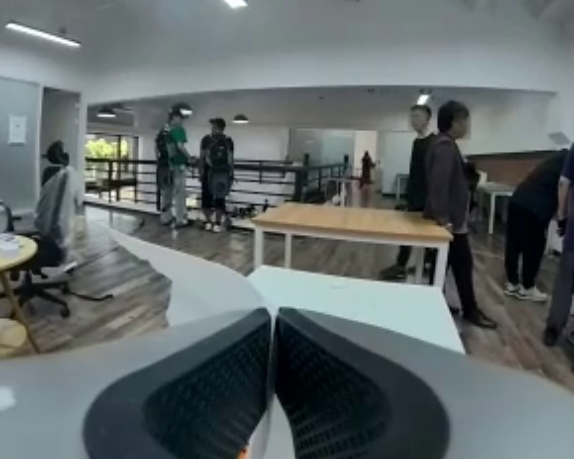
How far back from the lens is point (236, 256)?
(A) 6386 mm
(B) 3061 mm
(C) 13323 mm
B

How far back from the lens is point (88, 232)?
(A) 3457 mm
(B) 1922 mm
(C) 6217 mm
A

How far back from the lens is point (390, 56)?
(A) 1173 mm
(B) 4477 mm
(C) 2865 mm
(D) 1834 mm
C

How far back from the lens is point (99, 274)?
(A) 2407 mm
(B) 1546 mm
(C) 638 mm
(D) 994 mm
A

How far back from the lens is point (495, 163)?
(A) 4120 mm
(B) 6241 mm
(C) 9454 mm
A

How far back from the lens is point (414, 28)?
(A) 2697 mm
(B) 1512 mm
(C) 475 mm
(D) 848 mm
A

